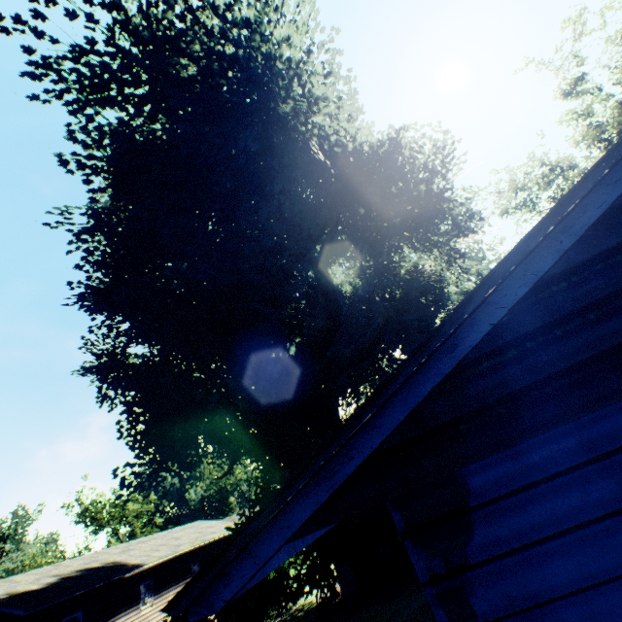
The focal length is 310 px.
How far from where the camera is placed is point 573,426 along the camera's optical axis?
6.31 ft

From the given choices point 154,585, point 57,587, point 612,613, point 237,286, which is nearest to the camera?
point 612,613

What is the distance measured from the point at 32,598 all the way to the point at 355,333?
22724 millimetres

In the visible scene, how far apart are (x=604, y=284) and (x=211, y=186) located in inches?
493

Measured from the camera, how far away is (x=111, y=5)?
9.03 meters

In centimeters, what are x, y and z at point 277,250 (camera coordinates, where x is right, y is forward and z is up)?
(-159, 1472, 287)

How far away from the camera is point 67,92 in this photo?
8898mm

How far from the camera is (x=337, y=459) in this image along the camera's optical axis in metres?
1.83

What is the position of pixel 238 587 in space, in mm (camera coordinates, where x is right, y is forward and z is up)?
(-408, 1751, -1557)

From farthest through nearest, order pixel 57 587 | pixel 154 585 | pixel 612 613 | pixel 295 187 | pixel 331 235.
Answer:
pixel 154 585
pixel 57 587
pixel 331 235
pixel 295 187
pixel 612 613

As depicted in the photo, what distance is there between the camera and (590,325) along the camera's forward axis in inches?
82.4

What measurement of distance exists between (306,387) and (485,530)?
13008mm

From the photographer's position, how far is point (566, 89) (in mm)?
21062

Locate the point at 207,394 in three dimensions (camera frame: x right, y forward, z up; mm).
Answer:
(-6131, 18422, -4922)

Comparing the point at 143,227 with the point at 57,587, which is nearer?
the point at 143,227

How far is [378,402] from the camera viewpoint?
179cm

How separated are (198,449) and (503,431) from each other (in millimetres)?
21588

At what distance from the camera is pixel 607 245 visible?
2242 millimetres

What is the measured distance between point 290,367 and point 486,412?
15221mm

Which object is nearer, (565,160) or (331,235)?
(331,235)

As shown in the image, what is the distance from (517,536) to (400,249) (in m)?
15.6

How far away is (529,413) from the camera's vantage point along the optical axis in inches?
79.7

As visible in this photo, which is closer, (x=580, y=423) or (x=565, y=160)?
(x=580, y=423)
